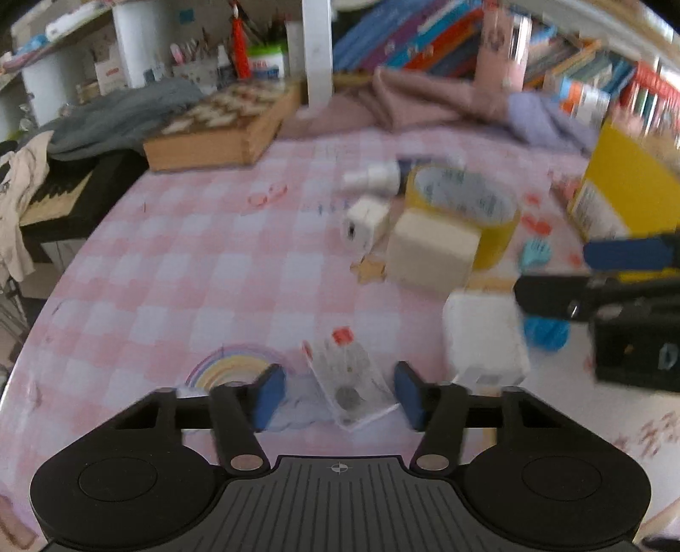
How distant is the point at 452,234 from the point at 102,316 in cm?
26.3

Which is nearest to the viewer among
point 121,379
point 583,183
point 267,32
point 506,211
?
point 121,379

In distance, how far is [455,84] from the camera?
369mm

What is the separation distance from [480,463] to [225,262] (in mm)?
219

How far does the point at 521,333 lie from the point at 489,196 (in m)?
0.135

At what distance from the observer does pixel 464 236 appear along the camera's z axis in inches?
7.34

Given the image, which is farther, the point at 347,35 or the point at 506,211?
the point at 347,35

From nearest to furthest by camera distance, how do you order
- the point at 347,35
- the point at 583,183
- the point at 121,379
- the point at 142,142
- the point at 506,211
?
1. the point at 121,379
2. the point at 506,211
3. the point at 583,183
4. the point at 142,142
5. the point at 347,35

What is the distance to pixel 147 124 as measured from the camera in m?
0.343

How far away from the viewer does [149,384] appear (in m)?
0.166

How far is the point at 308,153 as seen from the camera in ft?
1.122

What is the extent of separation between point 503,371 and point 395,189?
0.608 ft

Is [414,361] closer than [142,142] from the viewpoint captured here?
Yes

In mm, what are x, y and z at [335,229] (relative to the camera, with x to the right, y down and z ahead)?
(-5, -52, 253)

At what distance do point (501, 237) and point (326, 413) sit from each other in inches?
6.42

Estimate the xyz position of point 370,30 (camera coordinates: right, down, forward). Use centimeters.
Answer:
(5.0, -46.4, 41.5)

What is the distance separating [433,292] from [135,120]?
1.502 feet

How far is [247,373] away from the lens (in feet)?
0.570

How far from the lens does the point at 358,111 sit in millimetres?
388

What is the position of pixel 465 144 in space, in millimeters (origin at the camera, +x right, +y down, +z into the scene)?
(167, -202, 372)

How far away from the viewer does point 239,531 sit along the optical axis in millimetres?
40

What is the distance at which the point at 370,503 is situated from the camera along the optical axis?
49 millimetres
